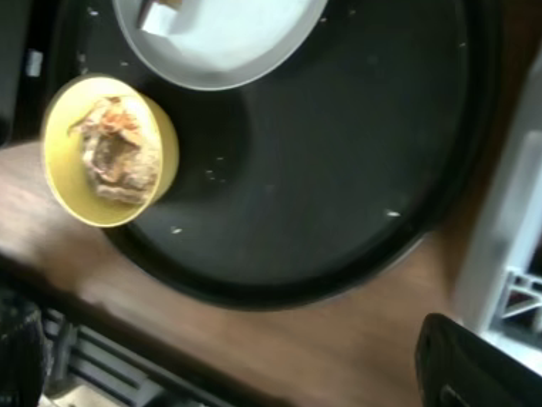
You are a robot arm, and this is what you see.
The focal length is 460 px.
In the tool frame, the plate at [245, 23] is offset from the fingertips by 0.6 inches right, 0.9 inches up and 11.9 inches forward.
